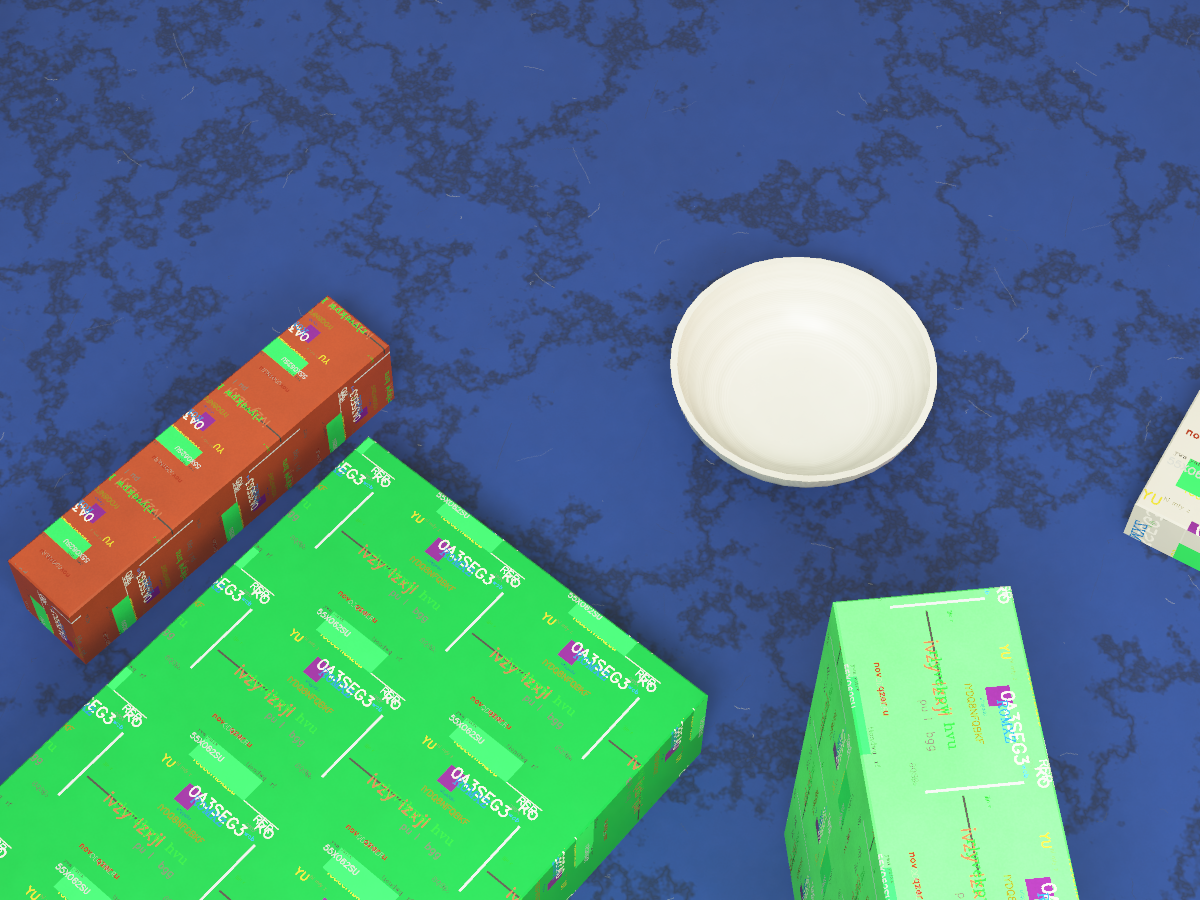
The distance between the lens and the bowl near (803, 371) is 113.3 cm.
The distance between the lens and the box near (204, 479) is 105.2 cm.
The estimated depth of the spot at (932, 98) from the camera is 122.0 cm.
